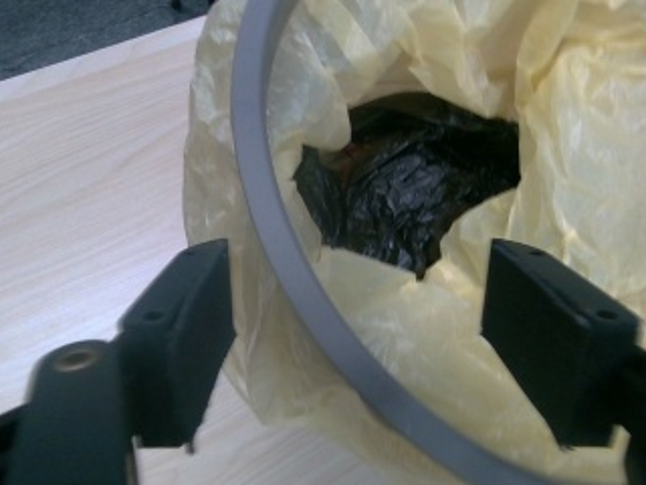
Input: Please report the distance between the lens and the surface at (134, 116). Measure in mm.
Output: Roughly 371 mm from the viewpoint.
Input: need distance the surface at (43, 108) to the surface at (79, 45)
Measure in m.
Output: It's about 0.907 m.
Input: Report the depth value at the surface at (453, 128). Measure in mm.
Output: 214 mm or so.
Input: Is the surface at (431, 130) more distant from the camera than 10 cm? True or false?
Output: true
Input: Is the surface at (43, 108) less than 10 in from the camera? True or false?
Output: false
